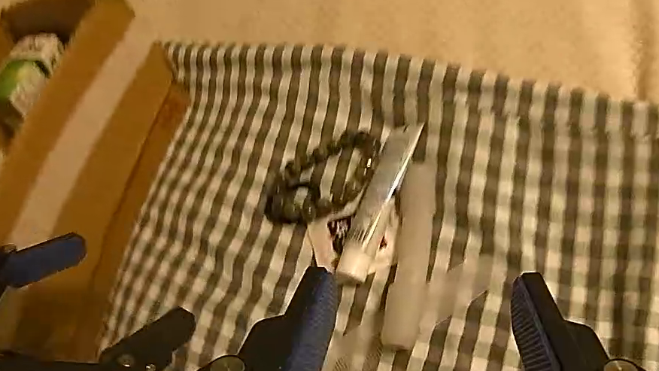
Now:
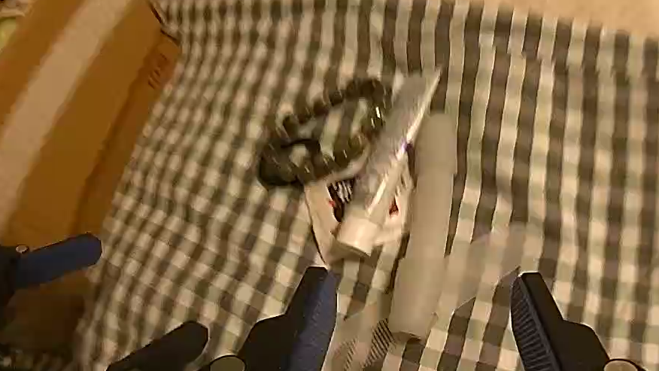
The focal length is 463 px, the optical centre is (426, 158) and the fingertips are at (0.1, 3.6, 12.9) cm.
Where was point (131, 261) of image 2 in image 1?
[153, 287]
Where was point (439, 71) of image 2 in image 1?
[421, 126]
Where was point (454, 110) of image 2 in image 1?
[433, 160]
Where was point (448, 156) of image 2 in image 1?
[428, 199]
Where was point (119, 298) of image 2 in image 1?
[142, 319]
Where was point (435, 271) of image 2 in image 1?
[419, 294]
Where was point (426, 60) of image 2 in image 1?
[410, 116]
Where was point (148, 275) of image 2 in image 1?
[170, 299]
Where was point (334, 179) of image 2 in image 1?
[332, 218]
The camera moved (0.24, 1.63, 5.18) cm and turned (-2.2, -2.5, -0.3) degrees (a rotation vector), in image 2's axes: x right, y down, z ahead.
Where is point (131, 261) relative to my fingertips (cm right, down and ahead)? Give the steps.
Match in image 1: (153, 287)
Lens distortion: too large to triangulate
Estimated depth ≈ 26.1 cm
Right of the camera ≈ -19.9 cm
Down from the camera ≈ 7.0 cm
From the fingertips = (right, down, depth) − fingertips = (-19.9, 7.0, 26.1) − (0.1, 3.6, 12.9) = (-20.0, 3.4, 13.2) cm
Between the fingers? no
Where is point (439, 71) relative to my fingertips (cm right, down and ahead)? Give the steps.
Match in image 1: (421, 126)
Lens distortion: small
Without the rotation = (421, 126) rotated by (2.2, 2.5, 0.3) degrees = (441, 108)
Shift in y = 108 − 71 = 37 px
Pixels from centre = 108 − 158 = -50 px
Depth = (focal length × move down − pixels from centre × move ahead) / shift = (463 × 1.63 − (-50) × 5.18) / 37 = (754.69 − (-259)) / 37 = 1013.69 / 37 = 27.4 cm
Right of the camera = (x − centre x) × depth / focal length = (439 − 426) × 27.4 / 463 = 0.8 cm
Down from the camera = (y − centre y) × depth / focal length = (71 − 158) × 27.4 / 463 = -5.1 cm
From the fingertips = (right, down, depth) − fingertips = (0.8, -5.1, 27.4) − (0.1, 3.6, 12.9) = (0.7, -8.7, 14.5) cm
Between the fingers? no
